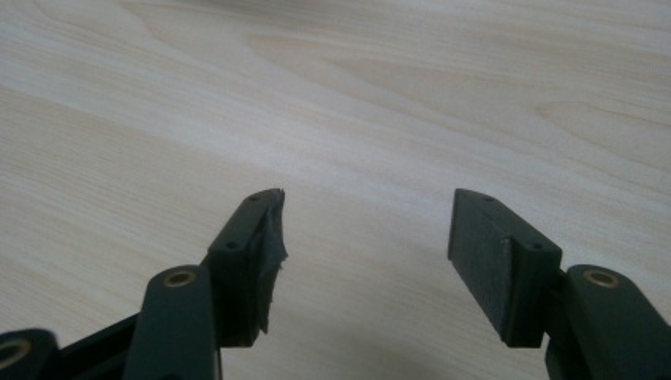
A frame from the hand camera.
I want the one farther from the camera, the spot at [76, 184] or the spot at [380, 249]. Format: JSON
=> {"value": "spot at [76, 184]"}
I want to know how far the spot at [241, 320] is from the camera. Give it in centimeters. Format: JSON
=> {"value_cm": 7.1}
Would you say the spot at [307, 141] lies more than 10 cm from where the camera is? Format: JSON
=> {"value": true}
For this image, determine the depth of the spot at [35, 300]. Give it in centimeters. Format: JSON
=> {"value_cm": 16.0}
